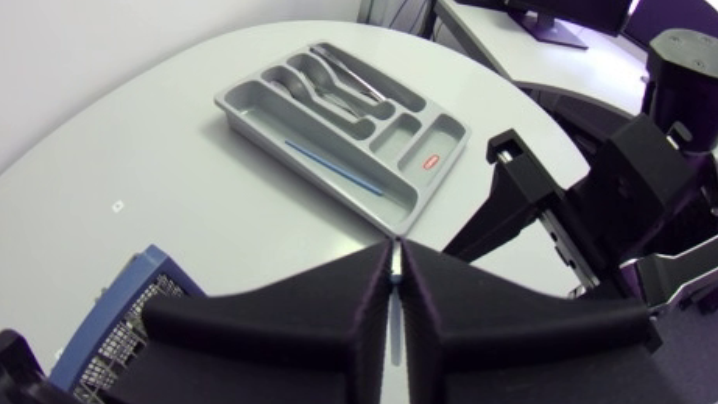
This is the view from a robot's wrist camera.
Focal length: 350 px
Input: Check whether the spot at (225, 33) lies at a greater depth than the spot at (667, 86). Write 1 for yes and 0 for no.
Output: 1
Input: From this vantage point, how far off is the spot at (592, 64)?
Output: About 107.5 centimetres
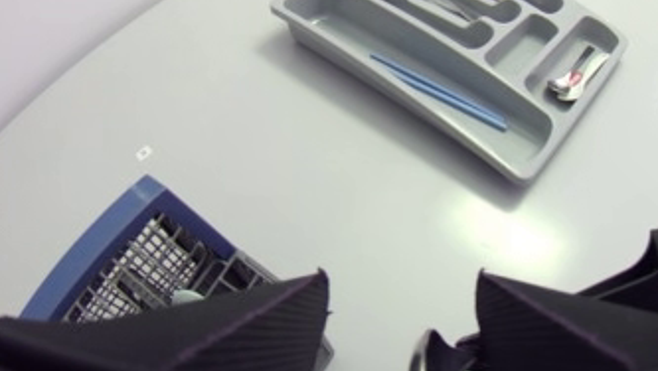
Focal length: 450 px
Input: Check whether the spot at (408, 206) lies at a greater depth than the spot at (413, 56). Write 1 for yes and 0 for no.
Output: 0
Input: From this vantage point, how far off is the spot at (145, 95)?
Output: About 53.3 centimetres
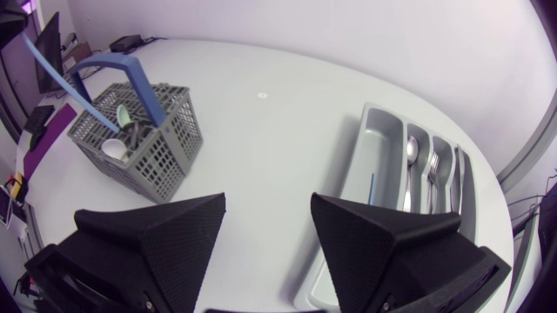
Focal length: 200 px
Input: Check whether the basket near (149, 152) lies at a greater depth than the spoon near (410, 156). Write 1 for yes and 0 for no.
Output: 0
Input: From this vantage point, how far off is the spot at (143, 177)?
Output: About 20.3 centimetres
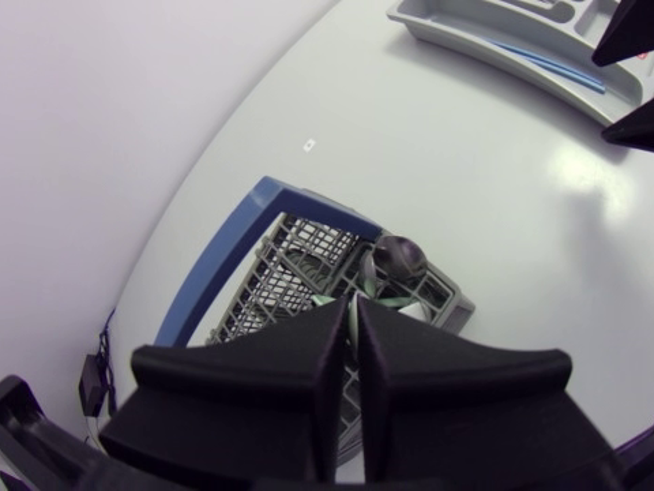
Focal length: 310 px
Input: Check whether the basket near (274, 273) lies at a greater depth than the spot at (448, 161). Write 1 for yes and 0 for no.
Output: 0
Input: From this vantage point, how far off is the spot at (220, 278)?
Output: About 12.8 centimetres
